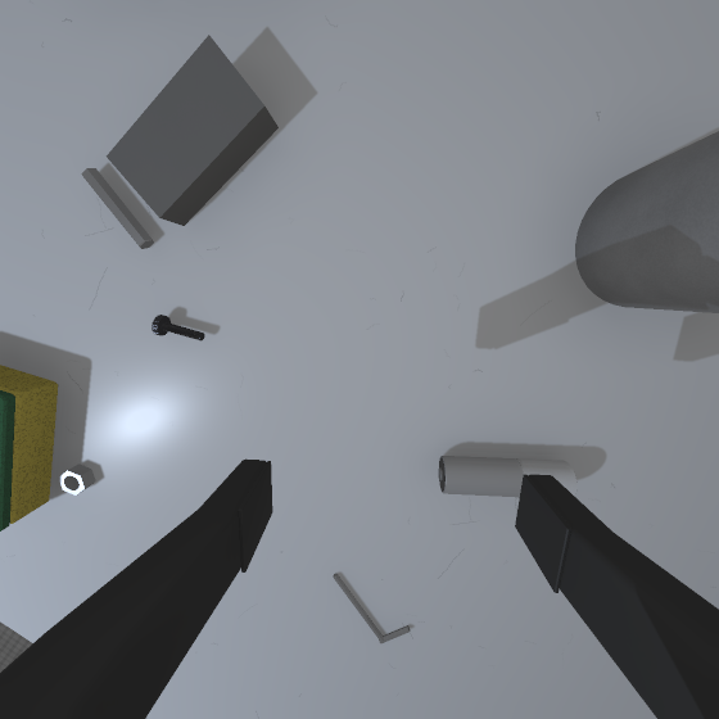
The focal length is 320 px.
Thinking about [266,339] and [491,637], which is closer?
[266,339]

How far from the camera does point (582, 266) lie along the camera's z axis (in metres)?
0.163

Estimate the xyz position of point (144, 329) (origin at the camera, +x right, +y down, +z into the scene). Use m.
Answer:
(-0.130, -0.018, 0.192)

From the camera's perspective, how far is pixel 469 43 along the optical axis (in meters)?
0.150

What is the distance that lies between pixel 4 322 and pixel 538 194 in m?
0.319

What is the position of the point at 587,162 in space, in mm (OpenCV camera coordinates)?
(112, -97, 157)

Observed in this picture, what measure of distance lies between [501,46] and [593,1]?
0.042 metres

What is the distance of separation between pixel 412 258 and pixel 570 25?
0.123 meters

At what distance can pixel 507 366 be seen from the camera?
0.592 feet

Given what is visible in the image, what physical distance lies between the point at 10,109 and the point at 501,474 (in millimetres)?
331

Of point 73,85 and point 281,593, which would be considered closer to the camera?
point 73,85

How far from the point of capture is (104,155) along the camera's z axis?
172mm

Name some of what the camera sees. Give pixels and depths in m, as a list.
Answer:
- bolt (166, 325): 0.182 m
- battery (498, 475): 0.174 m
- hex key (366, 616): 0.221 m
- block (193, 136): 0.149 m
- nut (73, 482): 0.215 m

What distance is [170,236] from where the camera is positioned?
0.179m

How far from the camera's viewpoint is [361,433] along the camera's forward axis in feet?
0.642

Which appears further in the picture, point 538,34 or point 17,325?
point 17,325

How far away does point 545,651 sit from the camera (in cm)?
22.0

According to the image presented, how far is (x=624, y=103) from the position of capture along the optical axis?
0.150 m
